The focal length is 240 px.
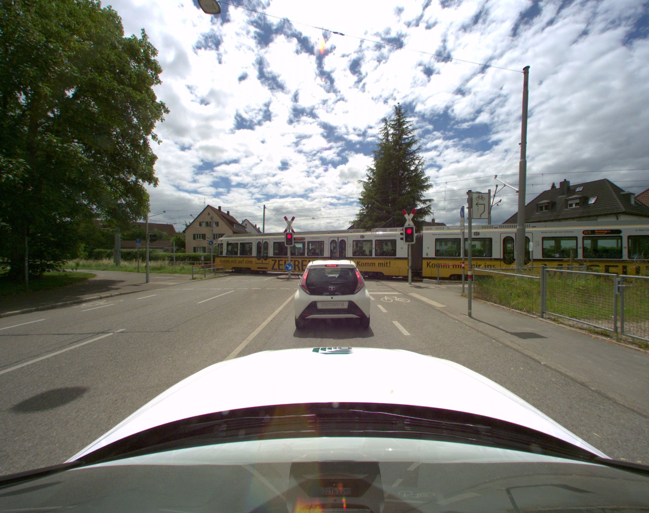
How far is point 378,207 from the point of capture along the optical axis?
990 inches

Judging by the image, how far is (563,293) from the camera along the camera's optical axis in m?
7.61

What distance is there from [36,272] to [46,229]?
2.22 metres

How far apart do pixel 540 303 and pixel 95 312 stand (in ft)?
38.7

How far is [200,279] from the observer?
55.0 ft

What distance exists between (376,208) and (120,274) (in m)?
23.3

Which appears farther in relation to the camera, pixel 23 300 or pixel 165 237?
pixel 165 237

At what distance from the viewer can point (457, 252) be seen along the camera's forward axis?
16852 mm

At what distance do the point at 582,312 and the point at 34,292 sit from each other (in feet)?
62.2

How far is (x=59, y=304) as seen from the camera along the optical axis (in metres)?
8.19

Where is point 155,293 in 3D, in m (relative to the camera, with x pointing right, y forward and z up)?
(-7.81, 10.95, -1.70)

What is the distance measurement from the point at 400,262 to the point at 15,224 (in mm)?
19950

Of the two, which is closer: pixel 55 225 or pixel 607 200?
pixel 55 225

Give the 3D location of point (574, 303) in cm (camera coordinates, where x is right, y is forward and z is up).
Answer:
(640, 635, -126)

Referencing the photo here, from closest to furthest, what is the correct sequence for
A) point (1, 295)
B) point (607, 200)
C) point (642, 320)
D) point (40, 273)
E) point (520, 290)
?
point (642, 320) < point (520, 290) < point (1, 295) < point (40, 273) < point (607, 200)

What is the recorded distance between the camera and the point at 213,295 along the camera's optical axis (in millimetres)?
9948

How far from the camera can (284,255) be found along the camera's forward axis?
67.8ft

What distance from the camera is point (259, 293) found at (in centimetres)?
1042

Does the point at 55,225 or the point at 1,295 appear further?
the point at 55,225

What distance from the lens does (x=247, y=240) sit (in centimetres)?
2232

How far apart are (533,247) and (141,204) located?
74.3 ft

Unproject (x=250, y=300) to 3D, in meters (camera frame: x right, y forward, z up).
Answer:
(-2.76, 8.56, -1.59)

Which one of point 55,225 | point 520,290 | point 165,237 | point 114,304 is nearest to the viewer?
point 520,290
